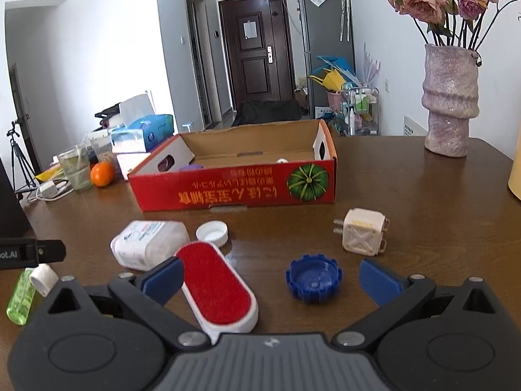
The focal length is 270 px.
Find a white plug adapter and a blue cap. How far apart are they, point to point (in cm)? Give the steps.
White plug adapter: pixel (363, 237), depth ~ 28.0 cm
Blue cap: pixel (314, 277), depth ~ 26.4 cm
Offset across the image ~ 6.7 cm
Depth offset = 28.0 - 26.4 = 1.6 cm
Distance = sqrt(offset across the image**2 + depth offset**2) = sqrt(6.7**2 + 1.6**2) = 6.9 cm
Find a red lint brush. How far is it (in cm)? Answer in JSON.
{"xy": [216, 291], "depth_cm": 23.1}
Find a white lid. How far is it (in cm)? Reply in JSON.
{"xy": [212, 233], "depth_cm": 33.3}
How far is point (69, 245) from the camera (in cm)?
35.9
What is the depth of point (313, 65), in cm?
274.7
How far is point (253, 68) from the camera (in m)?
4.398
